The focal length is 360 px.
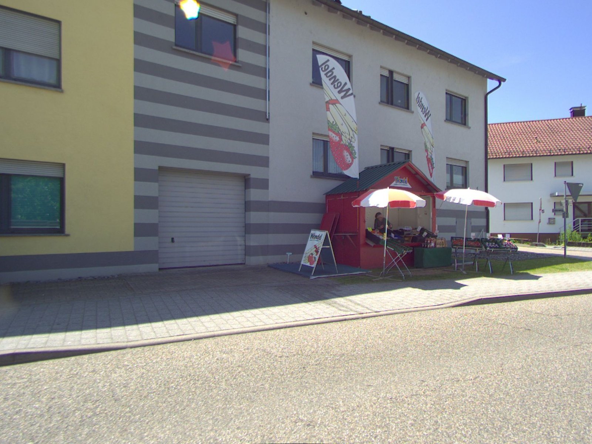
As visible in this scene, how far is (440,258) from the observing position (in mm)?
10913

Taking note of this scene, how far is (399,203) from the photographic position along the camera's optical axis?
26.2ft

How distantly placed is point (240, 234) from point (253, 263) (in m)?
0.92

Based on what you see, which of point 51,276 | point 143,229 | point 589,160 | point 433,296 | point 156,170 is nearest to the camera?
point 433,296

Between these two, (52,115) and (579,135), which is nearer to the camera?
(52,115)

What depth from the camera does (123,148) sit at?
8370 millimetres

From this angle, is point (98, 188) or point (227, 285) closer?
point (227, 285)

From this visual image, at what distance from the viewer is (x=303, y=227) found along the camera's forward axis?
36.5 ft

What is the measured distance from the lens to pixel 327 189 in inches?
431

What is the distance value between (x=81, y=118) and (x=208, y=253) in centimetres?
417

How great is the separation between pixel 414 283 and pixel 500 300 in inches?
64.2

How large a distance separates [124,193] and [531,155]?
2769 centimetres

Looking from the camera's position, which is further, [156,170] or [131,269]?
[156,170]

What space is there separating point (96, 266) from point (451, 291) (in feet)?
24.5

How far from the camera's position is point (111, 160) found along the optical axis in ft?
27.0

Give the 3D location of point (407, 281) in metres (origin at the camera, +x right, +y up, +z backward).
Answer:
(2.51, -1.28, -8.17)

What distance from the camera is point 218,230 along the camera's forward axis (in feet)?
32.9

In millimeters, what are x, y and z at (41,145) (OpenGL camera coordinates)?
(-5191, 1492, -7501)

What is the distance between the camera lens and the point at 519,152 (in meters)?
25.8

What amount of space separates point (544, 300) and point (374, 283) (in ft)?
10.5

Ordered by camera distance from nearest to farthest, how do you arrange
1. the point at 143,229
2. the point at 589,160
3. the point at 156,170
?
the point at 143,229 → the point at 156,170 → the point at 589,160

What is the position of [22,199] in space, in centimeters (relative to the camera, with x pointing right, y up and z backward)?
(-561, 44, -753)

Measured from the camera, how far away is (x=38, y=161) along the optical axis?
7.61m
